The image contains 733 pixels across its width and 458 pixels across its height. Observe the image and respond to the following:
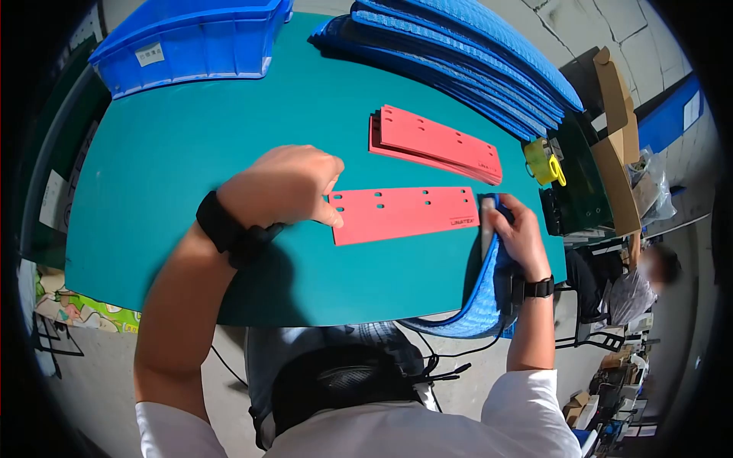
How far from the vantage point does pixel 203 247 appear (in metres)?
0.13

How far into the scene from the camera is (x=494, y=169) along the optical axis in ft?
1.12

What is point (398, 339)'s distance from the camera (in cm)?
44.0

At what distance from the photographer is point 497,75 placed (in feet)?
1.03

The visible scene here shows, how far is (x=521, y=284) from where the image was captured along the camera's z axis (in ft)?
0.88

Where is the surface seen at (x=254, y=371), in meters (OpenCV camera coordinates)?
(-0.215, 0.253, 0.330)

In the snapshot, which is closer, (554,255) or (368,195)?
(368,195)

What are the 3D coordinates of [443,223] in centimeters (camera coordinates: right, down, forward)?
(9.6, -1.0, 30.9)

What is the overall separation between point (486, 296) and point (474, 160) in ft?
0.67

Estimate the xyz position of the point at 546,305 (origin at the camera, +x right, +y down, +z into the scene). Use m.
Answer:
(0.246, 0.106, 0.254)

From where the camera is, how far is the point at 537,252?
26.2cm

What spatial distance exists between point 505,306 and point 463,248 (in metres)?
0.11

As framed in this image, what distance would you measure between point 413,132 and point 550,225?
39.4 centimetres

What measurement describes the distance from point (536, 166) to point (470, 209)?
26.7 cm

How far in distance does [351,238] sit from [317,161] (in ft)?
0.33

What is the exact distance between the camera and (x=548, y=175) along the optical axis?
0.40m

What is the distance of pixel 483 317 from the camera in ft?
0.99

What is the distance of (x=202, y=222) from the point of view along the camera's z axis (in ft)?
0.44

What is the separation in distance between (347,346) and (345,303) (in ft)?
0.67
